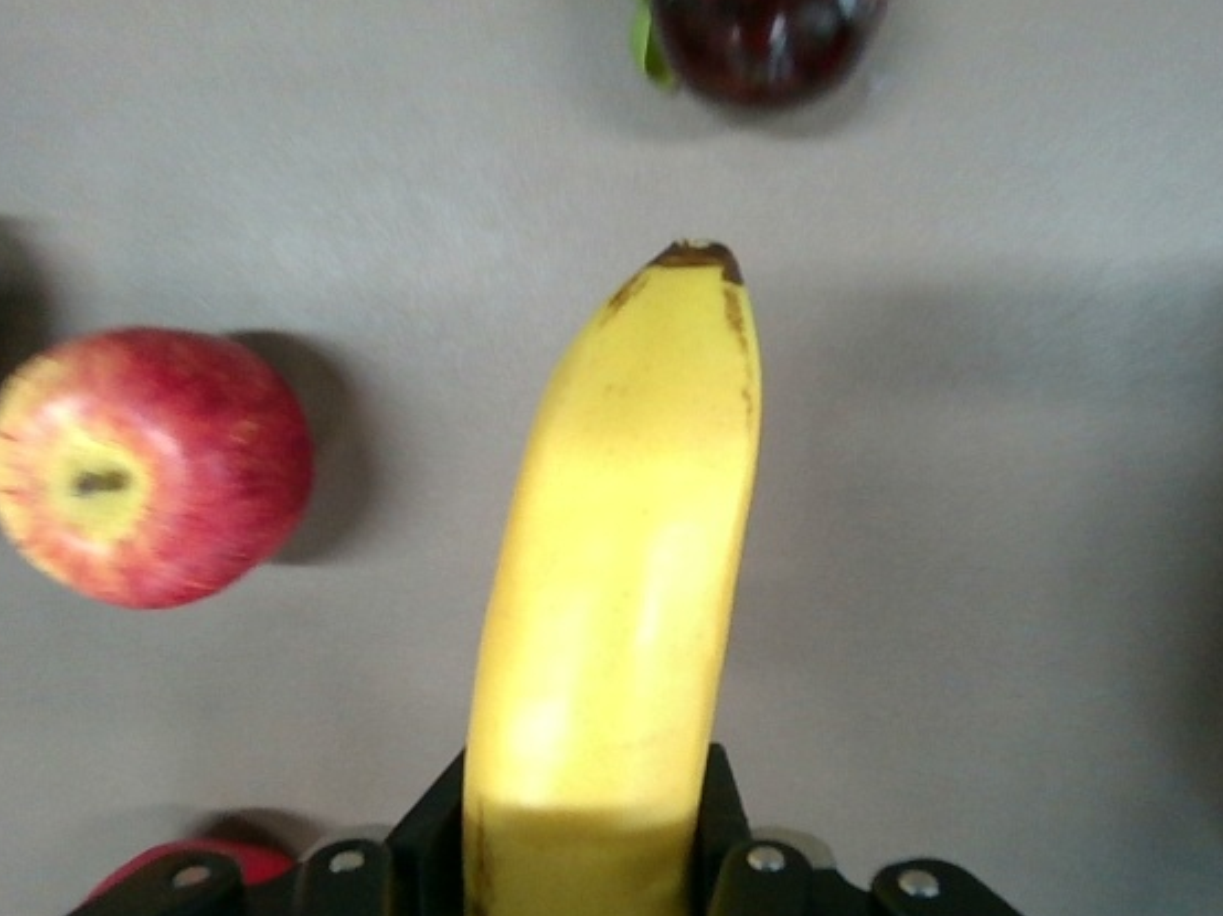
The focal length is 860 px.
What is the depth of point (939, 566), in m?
0.262
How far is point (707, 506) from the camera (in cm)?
11.8
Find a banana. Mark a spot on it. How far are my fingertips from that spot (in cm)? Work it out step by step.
Where the fingertips would meet: pixel (589, 818), depth ≈ 16.4 cm
Banana: pixel (623, 539), depth ≈ 11.6 cm
Ahead = object depth − fingertip depth = 11.6 − 16.4 = -4.8 cm
Right of the fingertips ≈ 0.8 cm
Down from the fingertips ≈ -5.6 cm
Total distance = √(ahead² + right² + down²) = √((-4.8)² + 0.8² + (-5.6)²) = 7.4 cm
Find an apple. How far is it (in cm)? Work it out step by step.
Pixel: (142, 451)
Opposite edges: (145, 327), (145, 608)
Size in pixels = 608 − 327 = 281 px
Physical size ≈ 7.0 cm
Depth = focal length × physical size / size in pixels = 860 × 7.0 / 281 = 21.4 cm
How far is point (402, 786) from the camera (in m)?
0.292
